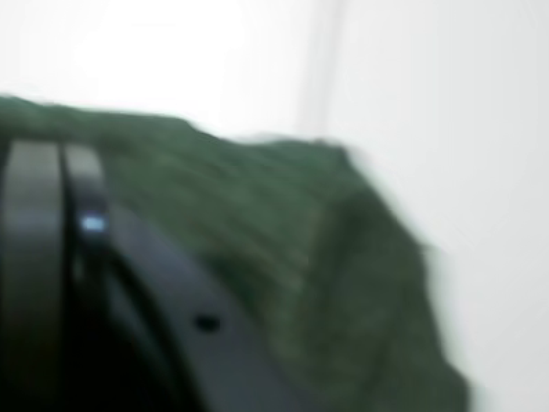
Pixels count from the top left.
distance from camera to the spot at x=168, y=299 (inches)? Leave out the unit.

3.4

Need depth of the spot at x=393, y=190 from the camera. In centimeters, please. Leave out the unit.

13.4

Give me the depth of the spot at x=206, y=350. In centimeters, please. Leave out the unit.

7.9

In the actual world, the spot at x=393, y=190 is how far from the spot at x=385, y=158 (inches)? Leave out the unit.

0.2

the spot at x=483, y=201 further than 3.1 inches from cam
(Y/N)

Y

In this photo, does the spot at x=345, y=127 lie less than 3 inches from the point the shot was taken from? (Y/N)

N

